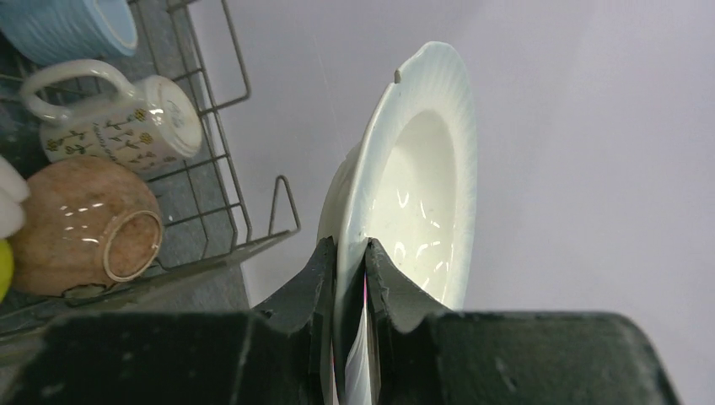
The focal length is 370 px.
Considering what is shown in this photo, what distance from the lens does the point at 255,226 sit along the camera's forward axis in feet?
2.305

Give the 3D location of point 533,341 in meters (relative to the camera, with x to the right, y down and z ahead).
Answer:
(0.016, 0.012, 0.033)

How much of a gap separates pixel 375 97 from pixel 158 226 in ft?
1.449

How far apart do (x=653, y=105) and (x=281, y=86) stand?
0.622m

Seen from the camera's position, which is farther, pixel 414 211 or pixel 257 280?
pixel 257 280

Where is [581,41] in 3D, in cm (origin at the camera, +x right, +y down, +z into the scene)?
(36.3, -26.1, 58.1)

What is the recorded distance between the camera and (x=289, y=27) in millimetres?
691

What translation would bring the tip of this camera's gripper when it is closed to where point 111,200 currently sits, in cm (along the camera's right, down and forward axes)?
(-19.8, -1.9, 14.7)

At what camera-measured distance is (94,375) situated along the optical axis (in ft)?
0.102

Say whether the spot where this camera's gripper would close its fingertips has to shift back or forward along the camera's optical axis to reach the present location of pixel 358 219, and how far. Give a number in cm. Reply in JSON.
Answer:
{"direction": "back", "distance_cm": 2.8}

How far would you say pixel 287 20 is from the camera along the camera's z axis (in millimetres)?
692

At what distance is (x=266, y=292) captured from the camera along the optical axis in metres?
0.697

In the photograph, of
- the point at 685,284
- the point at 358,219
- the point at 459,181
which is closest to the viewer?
the point at 358,219

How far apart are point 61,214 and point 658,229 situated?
75.3 centimetres

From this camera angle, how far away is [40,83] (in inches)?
11.96

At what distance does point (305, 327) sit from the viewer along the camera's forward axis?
0.061m

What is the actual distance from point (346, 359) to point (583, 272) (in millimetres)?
599

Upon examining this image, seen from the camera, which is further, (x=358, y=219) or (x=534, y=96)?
(x=534, y=96)

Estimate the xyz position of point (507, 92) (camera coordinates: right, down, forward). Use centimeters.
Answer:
(25.4, -18.7, 60.9)

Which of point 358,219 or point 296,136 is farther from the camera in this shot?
point 296,136

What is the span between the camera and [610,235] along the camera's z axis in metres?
0.578

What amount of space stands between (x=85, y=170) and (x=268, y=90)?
0.450m

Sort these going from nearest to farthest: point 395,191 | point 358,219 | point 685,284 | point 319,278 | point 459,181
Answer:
point 319,278, point 358,219, point 395,191, point 459,181, point 685,284

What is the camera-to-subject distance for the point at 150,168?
37.3 centimetres

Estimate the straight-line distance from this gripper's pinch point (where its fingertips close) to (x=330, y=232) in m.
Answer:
0.017

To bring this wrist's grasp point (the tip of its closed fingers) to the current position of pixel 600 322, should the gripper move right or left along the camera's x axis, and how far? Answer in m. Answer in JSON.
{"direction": "right", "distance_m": 0.025}

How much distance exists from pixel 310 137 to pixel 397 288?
0.616 meters
